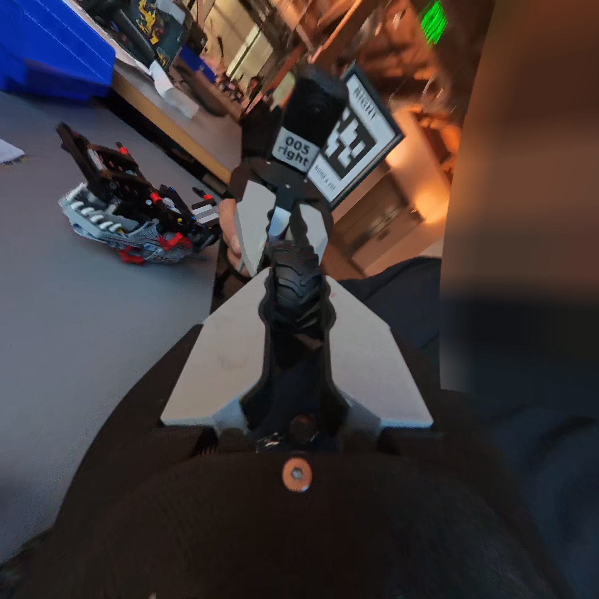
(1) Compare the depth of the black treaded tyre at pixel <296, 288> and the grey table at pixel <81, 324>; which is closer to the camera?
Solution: The black treaded tyre
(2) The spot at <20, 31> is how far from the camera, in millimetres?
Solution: About 280 millimetres
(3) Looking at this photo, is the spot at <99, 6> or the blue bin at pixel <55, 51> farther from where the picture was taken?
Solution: The spot at <99, 6>
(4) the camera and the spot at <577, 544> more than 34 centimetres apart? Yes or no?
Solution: No
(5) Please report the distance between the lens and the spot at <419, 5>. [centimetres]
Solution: About 295.2 centimetres
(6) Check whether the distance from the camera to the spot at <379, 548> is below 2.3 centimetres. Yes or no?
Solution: No
